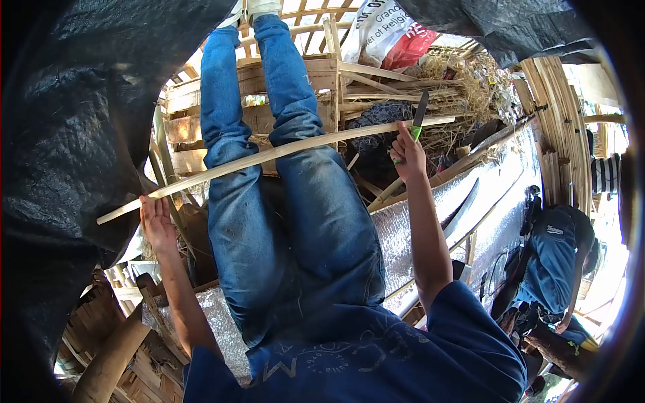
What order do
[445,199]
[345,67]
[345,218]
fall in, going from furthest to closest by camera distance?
1. [345,67]
2. [445,199]
3. [345,218]

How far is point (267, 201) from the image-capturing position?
0.41 m

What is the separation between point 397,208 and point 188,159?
2.209 ft

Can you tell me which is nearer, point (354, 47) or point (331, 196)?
point (331, 196)

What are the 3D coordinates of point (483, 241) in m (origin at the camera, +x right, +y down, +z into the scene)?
(0.582, 0.153, 0.554)

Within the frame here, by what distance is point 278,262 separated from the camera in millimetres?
359

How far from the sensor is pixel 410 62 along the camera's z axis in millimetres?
727

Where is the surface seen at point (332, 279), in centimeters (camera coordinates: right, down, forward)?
(2.2, 13.7, 33.1)

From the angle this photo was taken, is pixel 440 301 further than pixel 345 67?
No

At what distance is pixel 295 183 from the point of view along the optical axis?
379 millimetres

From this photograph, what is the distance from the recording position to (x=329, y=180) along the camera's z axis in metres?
0.38

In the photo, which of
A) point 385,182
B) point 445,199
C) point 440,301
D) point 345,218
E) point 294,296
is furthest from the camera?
point 385,182

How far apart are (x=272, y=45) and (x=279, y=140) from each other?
0.27 m

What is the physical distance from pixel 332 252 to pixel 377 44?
30.56 inches

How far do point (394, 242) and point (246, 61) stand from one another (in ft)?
2.29

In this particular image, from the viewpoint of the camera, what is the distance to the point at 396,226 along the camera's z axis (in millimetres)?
499

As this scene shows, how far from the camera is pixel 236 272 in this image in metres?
0.32

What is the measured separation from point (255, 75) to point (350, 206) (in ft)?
1.46

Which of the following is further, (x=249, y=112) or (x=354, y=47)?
(x=354, y=47)

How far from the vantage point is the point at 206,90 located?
0.37m

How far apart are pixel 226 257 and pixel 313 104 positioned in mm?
361

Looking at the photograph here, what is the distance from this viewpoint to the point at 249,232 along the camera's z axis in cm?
34.2

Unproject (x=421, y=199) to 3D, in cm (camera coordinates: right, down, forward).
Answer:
(20.0, 0.1, 37.4)
